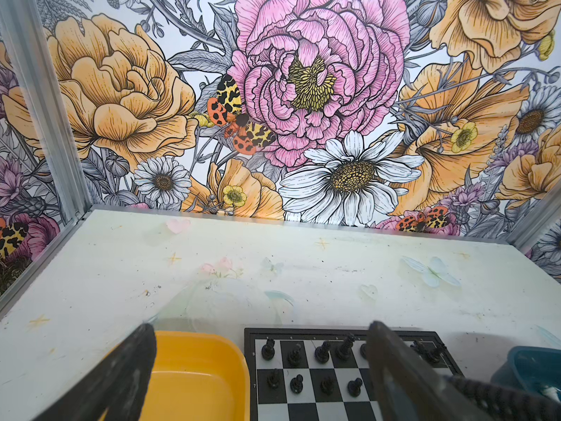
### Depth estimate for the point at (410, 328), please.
The z-distance from the camera to the point at (410, 328) is 17.4 in.

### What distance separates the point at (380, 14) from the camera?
Measured from the camera, the point at (380, 14) is 16.6 in away.

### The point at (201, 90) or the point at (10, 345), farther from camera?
For the point at (201, 90) versus the point at (10, 345), the deeper object is the point at (201, 90).

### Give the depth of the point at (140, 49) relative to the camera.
The camera depth at the point at (140, 49) is 15.5 in.

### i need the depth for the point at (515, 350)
As far as I can tell, the point at (515, 350) is 14.5 in from the camera.

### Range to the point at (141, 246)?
The z-distance from the camera to the point at (141, 246) is 17.9 in.

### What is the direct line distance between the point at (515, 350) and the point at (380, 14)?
As the crow flies, the point at (515, 350) to the point at (380, 14) is 20.9 in.

